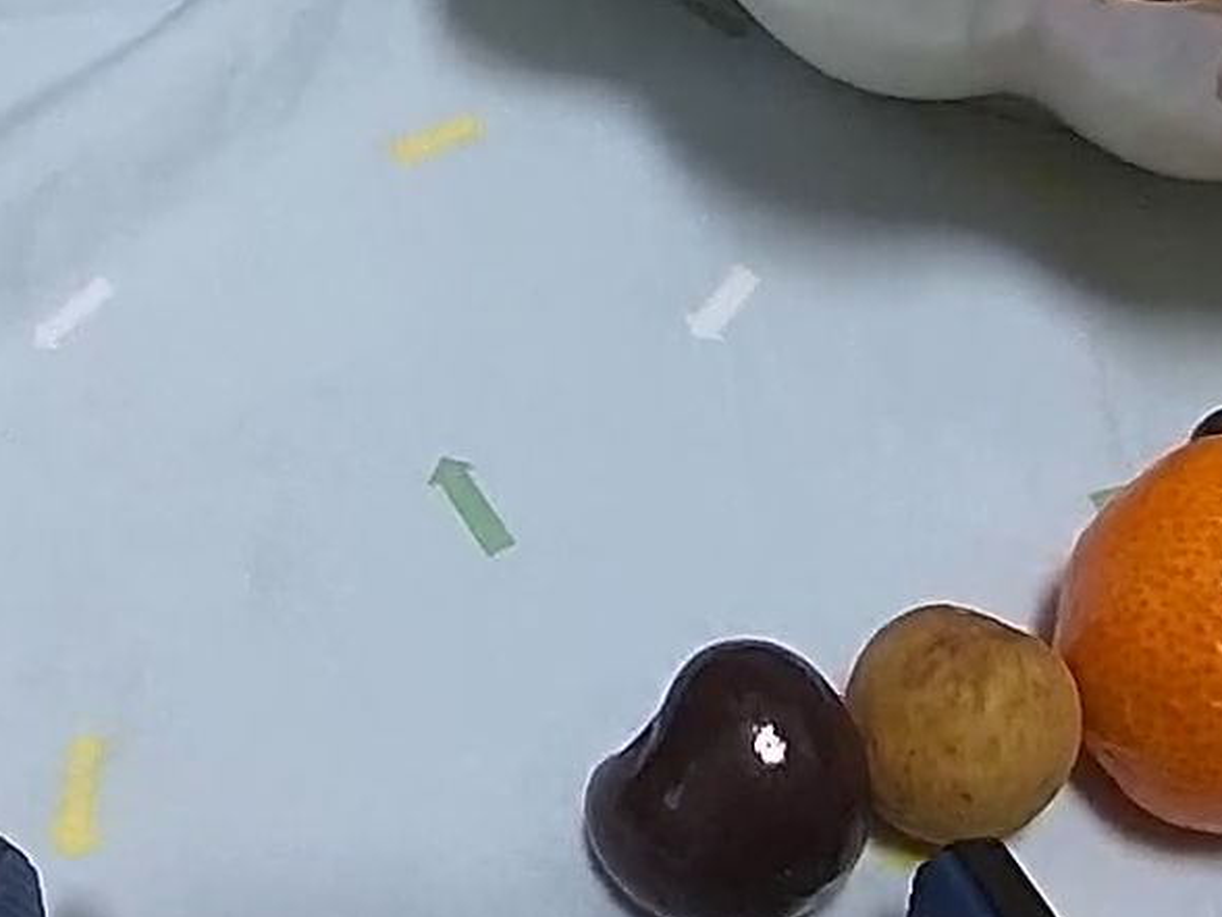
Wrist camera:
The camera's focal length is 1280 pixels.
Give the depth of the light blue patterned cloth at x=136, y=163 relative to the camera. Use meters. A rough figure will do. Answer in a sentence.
Measured from the camera, the light blue patterned cloth at x=136, y=163 is 0.20 m away.

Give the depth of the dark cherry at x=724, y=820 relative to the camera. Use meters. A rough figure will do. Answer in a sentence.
Measured from the camera, the dark cherry at x=724, y=820 is 0.12 m away.

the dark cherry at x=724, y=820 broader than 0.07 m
no

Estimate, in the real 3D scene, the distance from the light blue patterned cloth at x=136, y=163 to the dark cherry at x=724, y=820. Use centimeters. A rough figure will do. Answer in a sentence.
From the light blue patterned cloth at x=136, y=163 to the dark cherry at x=724, y=820 it is 14 cm.

